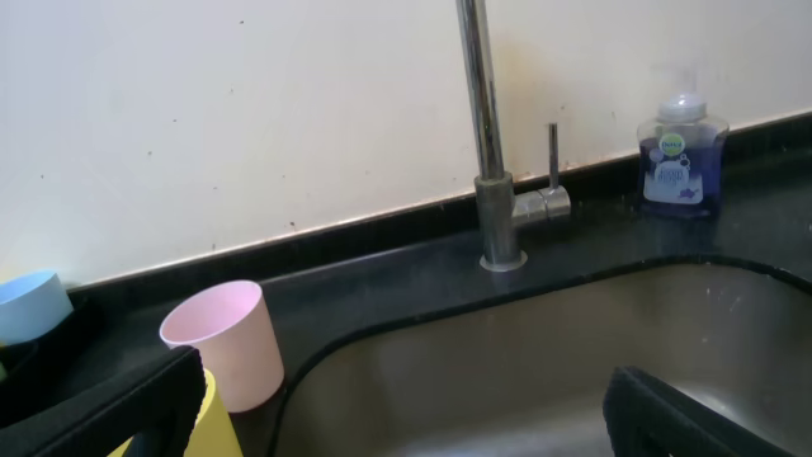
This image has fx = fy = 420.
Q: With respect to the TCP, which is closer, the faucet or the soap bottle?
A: The jaws are nearer to one of the faucet and the soap bottle, namely the faucet.
